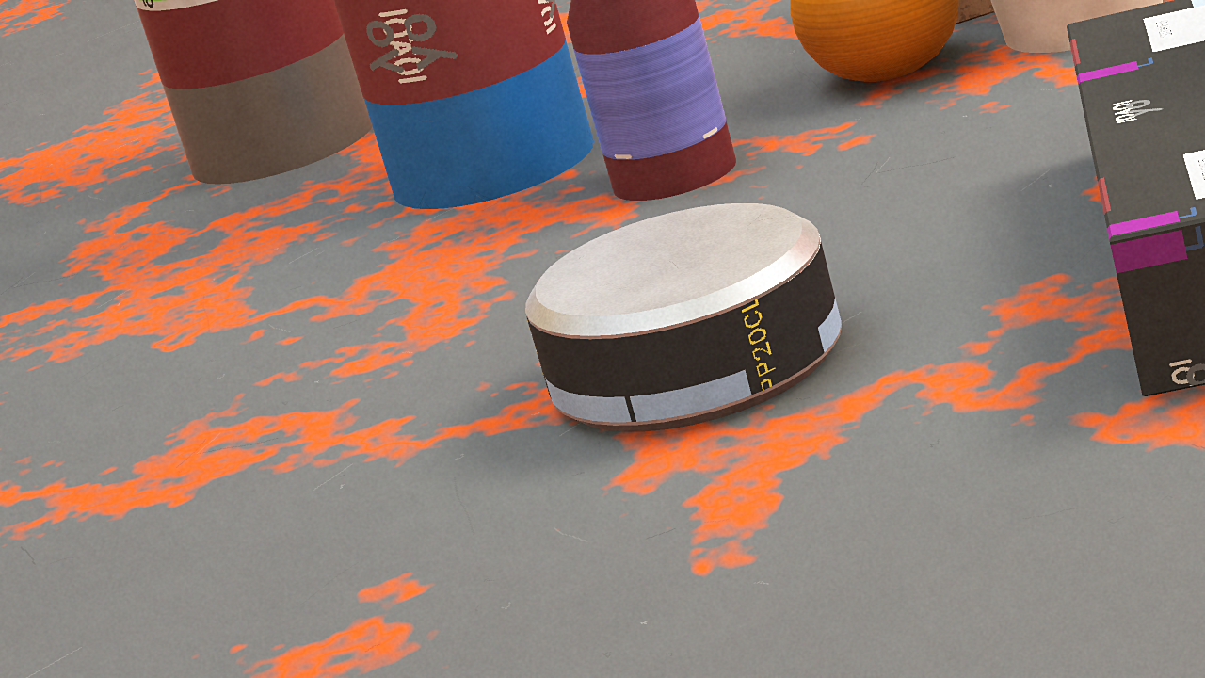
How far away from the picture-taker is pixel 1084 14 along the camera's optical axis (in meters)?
0.991

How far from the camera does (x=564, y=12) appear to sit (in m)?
1.235

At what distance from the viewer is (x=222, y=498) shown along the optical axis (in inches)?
32.19

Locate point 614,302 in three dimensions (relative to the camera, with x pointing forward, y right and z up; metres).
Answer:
(0.778, 0.003, 0.010)

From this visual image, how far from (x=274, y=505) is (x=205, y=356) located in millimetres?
146

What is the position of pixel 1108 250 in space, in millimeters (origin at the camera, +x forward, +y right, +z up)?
(816, 144, 25)

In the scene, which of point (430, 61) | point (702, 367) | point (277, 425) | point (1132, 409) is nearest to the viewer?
point (1132, 409)

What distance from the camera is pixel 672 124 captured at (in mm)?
956

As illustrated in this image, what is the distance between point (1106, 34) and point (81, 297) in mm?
390

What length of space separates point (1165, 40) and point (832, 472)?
19.5 centimetres

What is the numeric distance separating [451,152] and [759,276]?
26.1 centimetres

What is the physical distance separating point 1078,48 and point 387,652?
296 mm

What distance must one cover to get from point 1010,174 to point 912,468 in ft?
0.675

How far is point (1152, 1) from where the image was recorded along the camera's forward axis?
3.285 ft

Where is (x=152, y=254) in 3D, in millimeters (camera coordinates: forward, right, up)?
(1061, -166, 31)

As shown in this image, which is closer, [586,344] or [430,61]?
[586,344]

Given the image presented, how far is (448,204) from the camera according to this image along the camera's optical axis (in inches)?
40.06

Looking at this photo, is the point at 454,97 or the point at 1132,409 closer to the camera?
the point at 1132,409

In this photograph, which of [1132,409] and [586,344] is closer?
[1132,409]

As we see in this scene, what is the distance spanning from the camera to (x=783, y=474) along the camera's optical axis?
2.402ft

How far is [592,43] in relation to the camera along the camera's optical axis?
95.1 cm

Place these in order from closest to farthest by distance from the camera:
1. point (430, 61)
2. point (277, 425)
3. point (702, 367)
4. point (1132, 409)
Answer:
point (1132, 409) → point (702, 367) → point (277, 425) → point (430, 61)

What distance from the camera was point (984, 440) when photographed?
719 mm
